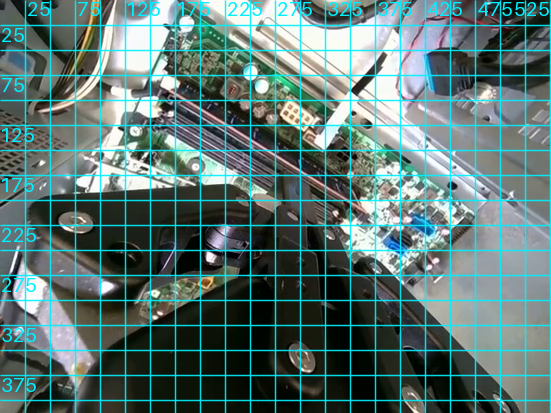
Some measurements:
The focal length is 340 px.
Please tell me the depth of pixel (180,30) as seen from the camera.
191 mm

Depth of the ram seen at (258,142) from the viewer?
195 mm

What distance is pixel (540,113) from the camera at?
131 mm

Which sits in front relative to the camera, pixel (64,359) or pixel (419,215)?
pixel (64,359)

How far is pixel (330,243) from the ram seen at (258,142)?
93 mm

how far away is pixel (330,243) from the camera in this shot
122 mm

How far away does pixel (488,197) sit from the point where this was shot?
259 mm

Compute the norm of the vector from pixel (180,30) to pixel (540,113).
179 mm

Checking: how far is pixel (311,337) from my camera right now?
69 mm

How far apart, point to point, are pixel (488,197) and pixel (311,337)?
249 mm

